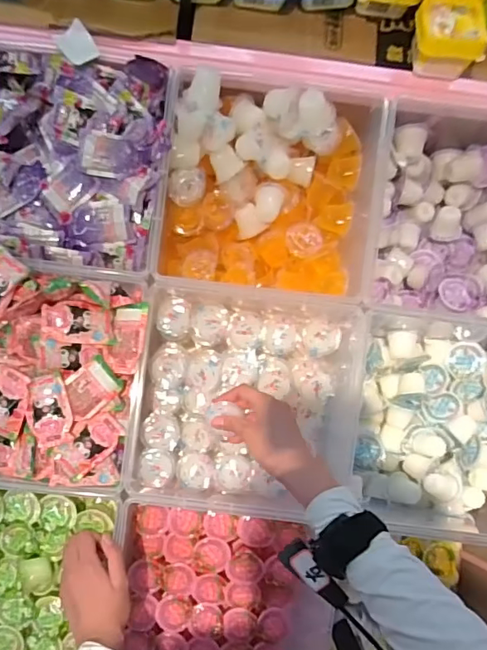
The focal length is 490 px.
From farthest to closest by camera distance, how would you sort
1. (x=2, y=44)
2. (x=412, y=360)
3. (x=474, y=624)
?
(x=412, y=360)
(x=2, y=44)
(x=474, y=624)

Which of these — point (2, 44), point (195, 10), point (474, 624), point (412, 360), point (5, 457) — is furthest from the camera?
point (412, 360)

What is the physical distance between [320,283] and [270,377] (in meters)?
0.145

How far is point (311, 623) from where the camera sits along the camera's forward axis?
0.620 meters

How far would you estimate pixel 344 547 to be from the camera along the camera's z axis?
0.449 metres

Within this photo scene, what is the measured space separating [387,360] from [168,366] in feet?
0.980

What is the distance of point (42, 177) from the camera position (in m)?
0.584

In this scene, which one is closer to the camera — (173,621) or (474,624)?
(474,624)

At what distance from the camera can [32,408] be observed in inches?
19.98

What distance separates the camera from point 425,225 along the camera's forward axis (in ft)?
2.452

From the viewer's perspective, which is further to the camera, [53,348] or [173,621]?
[173,621]

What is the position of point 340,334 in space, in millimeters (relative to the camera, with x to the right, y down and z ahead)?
(116, 16, 629)

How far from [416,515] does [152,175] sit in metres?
0.565

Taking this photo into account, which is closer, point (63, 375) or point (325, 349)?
point (63, 375)

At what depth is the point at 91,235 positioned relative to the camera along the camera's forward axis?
57.3cm

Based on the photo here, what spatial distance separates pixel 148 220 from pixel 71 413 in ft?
0.791

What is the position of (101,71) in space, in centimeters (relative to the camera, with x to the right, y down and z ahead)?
(-16.6, -28.4, 59.5)

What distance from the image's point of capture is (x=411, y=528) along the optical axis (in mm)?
673

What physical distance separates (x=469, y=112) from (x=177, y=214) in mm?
393

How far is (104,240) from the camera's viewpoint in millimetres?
579

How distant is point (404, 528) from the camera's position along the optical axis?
678 millimetres

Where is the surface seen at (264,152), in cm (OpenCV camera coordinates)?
(2.0, -20.0, 63.3)

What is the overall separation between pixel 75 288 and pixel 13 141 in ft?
0.650
